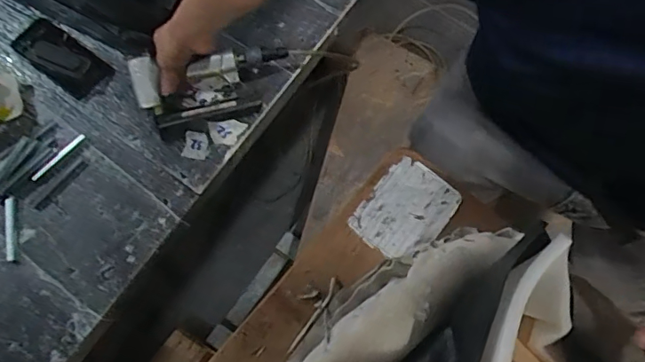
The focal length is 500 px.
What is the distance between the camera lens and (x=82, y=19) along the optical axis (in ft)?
2.74

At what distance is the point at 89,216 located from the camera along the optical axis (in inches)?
30.02

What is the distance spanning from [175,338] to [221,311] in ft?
0.49

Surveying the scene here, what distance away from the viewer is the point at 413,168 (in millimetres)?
501

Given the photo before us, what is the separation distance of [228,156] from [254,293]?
66.9 cm

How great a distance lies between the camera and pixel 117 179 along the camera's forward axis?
783 millimetres

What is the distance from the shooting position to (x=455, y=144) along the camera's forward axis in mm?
604

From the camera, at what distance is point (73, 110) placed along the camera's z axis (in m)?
0.81

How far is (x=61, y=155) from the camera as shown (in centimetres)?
78.1

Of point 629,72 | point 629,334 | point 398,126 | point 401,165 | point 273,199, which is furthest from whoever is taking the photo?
point 273,199

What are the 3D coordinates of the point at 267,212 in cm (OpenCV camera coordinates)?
(-17.1, 9.9, 154.9)

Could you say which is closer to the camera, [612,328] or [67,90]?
[612,328]

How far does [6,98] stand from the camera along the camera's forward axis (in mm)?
783

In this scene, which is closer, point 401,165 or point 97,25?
point 401,165

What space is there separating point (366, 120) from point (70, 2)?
0.78 metres

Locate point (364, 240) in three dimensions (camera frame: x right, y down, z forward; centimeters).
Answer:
(4.0, 5.7, 47.5)

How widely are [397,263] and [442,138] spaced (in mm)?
215

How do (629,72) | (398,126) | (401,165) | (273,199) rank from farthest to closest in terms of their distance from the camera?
(273,199) > (398,126) > (401,165) > (629,72)

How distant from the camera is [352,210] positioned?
48.3 centimetres

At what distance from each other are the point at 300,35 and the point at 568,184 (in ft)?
1.72

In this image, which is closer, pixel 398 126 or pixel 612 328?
pixel 612 328

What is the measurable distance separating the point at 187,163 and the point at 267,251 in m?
0.77

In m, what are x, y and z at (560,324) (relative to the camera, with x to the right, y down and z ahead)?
(0.185, 0.112, 0.386)
